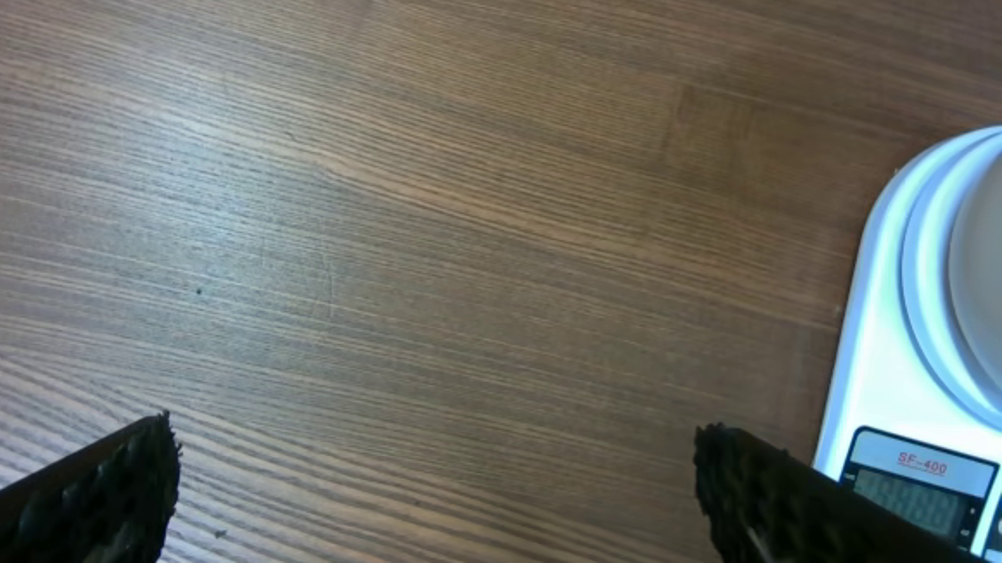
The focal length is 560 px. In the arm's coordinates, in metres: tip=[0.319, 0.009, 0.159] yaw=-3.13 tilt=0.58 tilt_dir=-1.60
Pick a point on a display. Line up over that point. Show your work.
Display: at (926, 505)
Spot straight below the gripper: (436, 368)
Gap right in the image ≈ 0.221 m
Gap up in the image ≈ -0.059 m
Image right, in the arm's axes = (cos(yaw), sin(yaw)) = (cos(-3.13), sin(-3.13)) = (-1.000, -0.012)
Image up, in the arm's axes = (-sin(yaw), cos(yaw)) = (0.012, -1.000)
Move = gap right × image right + gap up × image up = 0.221 × (-1.000, -0.012) + (-0.059) × (0.012, -1.000) = (-0.222, 0.056) m
New position = tip + move = (0.319, 0.009) + (-0.222, 0.056) = (0.097, 0.065) m
Length of the move = √((-0.222)² + 0.056²) = 0.229 m
Lined up before moving (within 0.02 m)? 0.229 ≥ 0.02, so no
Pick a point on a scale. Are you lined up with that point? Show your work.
Scale: at (911, 425)
Spot straight below the gripper: (436, 368)
Gap right in the image ≈ 0.213 m
Gap up in the image ≈ -0.023 m
Image right, in the arm's axes = (cos(yaw), sin(yaw)) = (cos(-3.13), sin(-3.13)) = (-1.000, -0.012)
Image up, in the arm's axes = (-sin(yaw), cos(yaw)) = (0.012, -1.000)
Move = gap right × image right + gap up × image up = 0.213 × (-1.000, -0.012) + (-0.023) × (0.012, -1.000) = (-0.213, 0.020) m
New position = tip + move = (0.319, 0.009) + (-0.213, 0.020) = (0.106, 0.029) m
Length of the move = √((-0.213)² + 0.020²) = 0.214 m
Lined up (within 0.02 m)? 0.214 ≥ 0.02, so no
